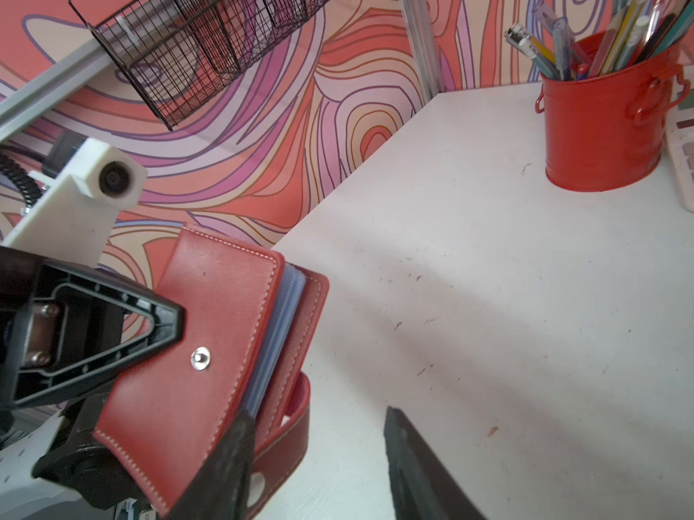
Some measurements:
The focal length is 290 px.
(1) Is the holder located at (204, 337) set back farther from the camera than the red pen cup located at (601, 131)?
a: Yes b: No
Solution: b
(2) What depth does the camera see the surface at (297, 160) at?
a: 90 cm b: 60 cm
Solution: b
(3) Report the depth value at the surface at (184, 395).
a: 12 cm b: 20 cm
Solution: a
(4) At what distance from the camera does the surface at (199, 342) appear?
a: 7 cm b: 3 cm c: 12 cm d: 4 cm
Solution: c
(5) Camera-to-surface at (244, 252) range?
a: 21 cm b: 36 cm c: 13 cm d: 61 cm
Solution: c
